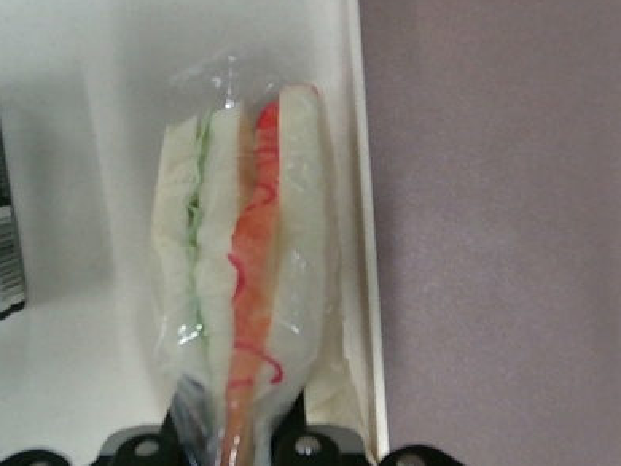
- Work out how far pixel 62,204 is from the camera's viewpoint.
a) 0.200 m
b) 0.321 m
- a)
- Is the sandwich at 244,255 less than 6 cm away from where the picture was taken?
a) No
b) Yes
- a)
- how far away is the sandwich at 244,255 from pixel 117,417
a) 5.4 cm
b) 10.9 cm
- b)
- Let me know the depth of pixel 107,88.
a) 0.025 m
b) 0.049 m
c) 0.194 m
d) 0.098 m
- c)
